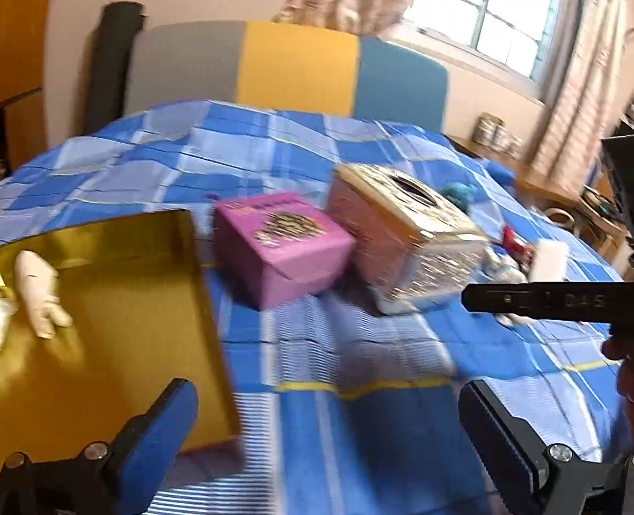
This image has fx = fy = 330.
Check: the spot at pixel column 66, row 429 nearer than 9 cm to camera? No
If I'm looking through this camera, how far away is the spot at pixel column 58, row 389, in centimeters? 19.1 cm
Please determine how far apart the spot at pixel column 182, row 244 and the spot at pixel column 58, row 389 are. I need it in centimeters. 21.7 cm
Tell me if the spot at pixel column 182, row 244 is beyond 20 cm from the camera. Yes
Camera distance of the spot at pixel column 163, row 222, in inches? 13.6 in
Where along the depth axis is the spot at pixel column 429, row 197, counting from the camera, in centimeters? 35.2 cm
